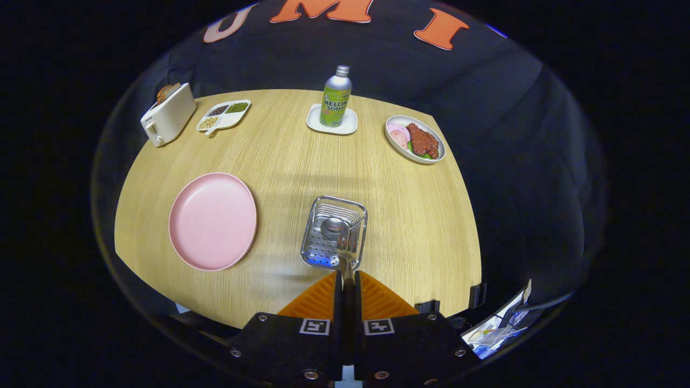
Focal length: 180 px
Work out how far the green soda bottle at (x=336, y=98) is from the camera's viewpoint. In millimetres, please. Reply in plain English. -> The green soda bottle at (x=336, y=98) has a depth from the camera of 335 millimetres.
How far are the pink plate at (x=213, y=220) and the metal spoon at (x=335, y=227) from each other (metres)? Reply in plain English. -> A string stretched from the pink plate at (x=213, y=220) to the metal spoon at (x=335, y=227) would measure 0.240 metres.
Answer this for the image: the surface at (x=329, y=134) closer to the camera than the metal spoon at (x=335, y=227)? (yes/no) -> No.
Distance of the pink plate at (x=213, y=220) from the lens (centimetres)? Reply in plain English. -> The depth of the pink plate at (x=213, y=220) is 26.6 centimetres.
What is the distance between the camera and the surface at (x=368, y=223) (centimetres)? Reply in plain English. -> From the lens, the surface at (x=368, y=223) is about 33.6 centimetres away.
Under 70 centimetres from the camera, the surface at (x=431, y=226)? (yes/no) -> Yes.
